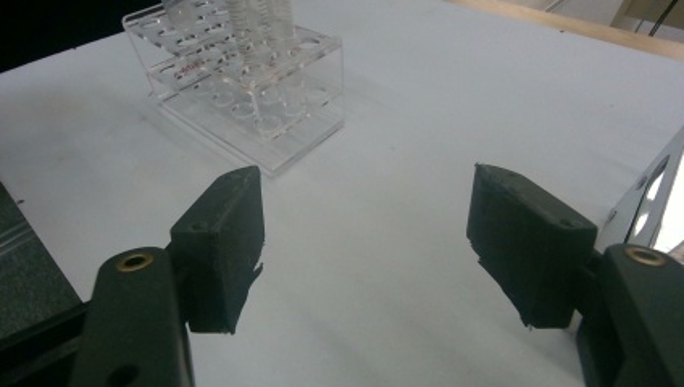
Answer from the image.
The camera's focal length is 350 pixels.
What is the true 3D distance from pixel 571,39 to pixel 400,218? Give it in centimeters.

32

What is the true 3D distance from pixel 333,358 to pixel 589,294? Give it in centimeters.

13

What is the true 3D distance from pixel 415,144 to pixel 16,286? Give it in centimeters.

119

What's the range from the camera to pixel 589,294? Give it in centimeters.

7

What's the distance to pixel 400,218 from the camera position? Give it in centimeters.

23

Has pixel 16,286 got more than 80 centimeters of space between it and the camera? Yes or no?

yes

